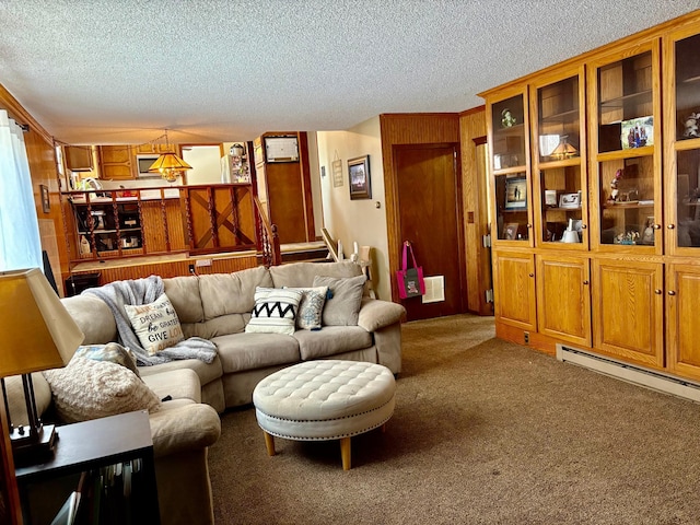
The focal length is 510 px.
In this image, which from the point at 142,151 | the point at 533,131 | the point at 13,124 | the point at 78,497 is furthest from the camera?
the point at 142,151

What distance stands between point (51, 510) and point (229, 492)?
899mm

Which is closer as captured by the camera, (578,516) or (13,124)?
(578,516)

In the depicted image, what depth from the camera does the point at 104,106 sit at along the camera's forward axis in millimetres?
4285

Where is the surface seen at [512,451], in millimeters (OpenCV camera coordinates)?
(863, 1003, 2705)

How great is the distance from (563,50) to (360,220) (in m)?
3.38

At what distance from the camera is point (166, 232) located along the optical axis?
824cm

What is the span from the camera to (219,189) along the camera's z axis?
773 centimetres

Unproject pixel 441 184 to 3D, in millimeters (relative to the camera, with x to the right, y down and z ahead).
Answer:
(1069, -915, 5957)

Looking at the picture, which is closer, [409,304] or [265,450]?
[265,450]

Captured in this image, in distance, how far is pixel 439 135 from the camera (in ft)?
19.0

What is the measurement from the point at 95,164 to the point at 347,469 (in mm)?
9692

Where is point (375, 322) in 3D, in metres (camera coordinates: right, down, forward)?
(0.19, 0.45, 3.86)

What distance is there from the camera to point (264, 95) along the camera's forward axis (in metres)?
4.26

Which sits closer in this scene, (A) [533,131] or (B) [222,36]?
(B) [222,36]

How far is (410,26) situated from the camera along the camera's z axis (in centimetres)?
280

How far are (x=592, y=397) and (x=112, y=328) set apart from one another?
10.5 feet

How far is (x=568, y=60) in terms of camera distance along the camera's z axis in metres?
3.76

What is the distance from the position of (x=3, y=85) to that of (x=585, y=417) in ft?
14.3

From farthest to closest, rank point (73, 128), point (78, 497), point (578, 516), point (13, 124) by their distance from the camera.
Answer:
point (73, 128)
point (13, 124)
point (578, 516)
point (78, 497)

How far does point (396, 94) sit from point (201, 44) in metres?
2.16

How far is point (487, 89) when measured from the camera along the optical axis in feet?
15.0

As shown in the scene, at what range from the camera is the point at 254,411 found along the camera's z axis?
139 inches
